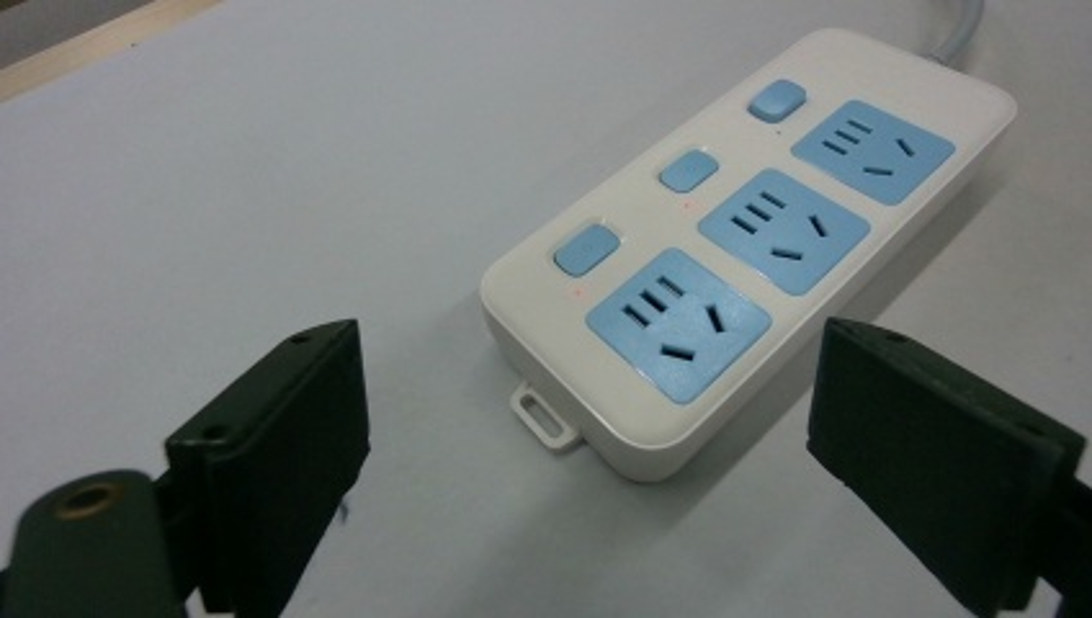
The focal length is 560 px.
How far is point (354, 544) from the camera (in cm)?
14.6
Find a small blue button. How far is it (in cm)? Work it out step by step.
Pixel: (593, 243)
Opposite edges: (561, 269), (610, 231)
Size in the image = sqrt((610 - 561)^2 + (269 - 231)^2) = 62 px
Physical size: about 1.8 cm
Distance from the camera = focal length * physical size / size in the image = 560 * 1.8 / 62 = 16.3 cm
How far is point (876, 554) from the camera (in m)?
0.13
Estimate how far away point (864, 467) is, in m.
0.08
